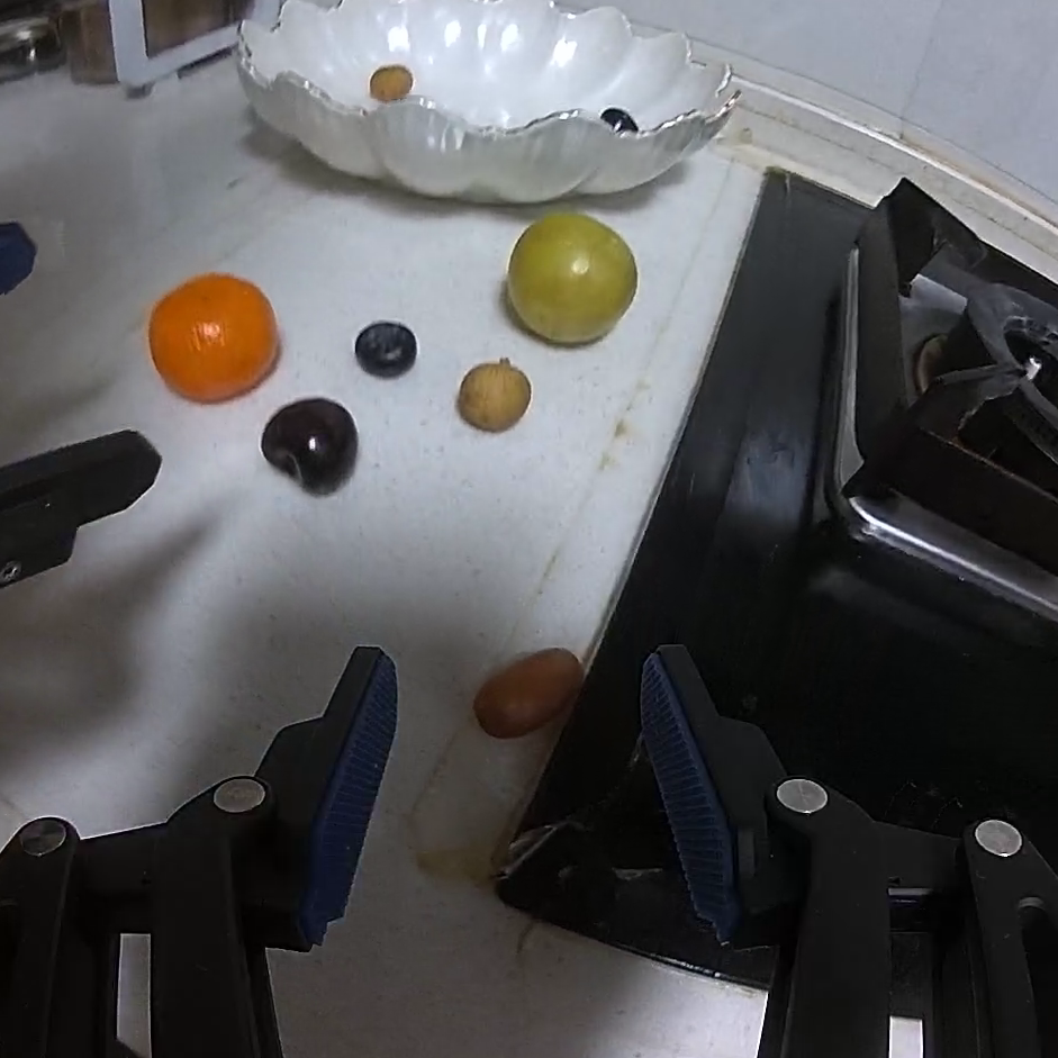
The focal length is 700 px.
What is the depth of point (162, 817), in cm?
13.7
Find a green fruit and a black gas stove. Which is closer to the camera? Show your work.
Green fruit: at (573, 279), depth: about 23.3 cm
Black gas stove: at (948, 537), depth: about 20.6 cm
Compare the depths: 20.6 < 23.3
Answer: black gas stove
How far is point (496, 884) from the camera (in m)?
0.137
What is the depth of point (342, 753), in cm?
8.7
